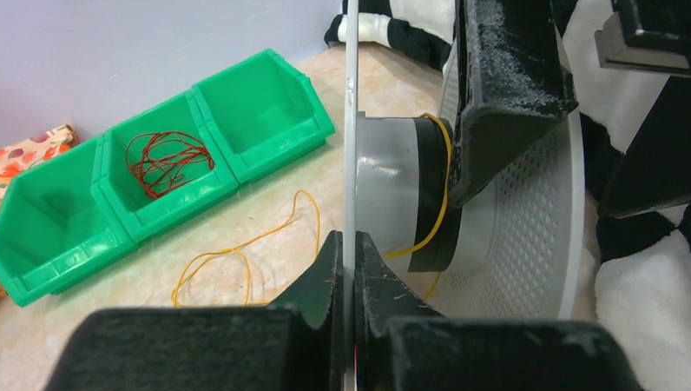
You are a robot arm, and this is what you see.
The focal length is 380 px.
**Question:** Tell me if point (336, 265) is beyond 10 inches from the camera.
Options: No | Yes
**Answer:** No

**Question:** Tell me if the table at (237, 255) is beyond 26 inches from the camera.
Options: No | Yes
**Answer:** No

**Question:** Tell me if point (396, 137) is beyond 4 inches from the camera.
Options: Yes | No
**Answer:** Yes

**Question:** Tell me if point (569, 76) is beyond 1.8 inches from the camera.
Options: Yes | No
**Answer:** Yes

**Question:** Tell me if point (266, 217) is beyond 22 inches from the camera.
Options: No | Yes
**Answer:** No

**Question:** Tell me if point (27, 256) is beyond 11 inches from the camera.
Options: No | Yes
**Answer:** Yes

**Question:** Could you figure out which of point (373, 25) and point (662, 36) is farther away?
Options: point (662, 36) | point (373, 25)
**Answer:** point (373, 25)

**Question:** Give an estimate of the distance between point (373, 25) and the table at (237, 255).
Options: 9.8 inches | 15.1 inches
**Answer:** 15.1 inches

